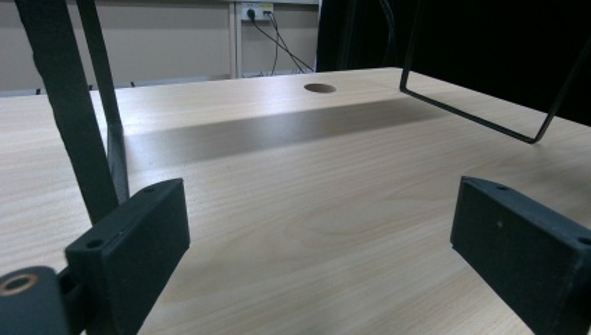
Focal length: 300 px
* **the spot at 116,64 z distance from camera:** 109.5 cm
* **camera range to the spot at 232,46:** 126.6 cm
* **the spot at 240,36 distance to camera:** 126.0 cm
* **measured distance the spot at 240,36 to the spot at 116,64:** 48.5 cm
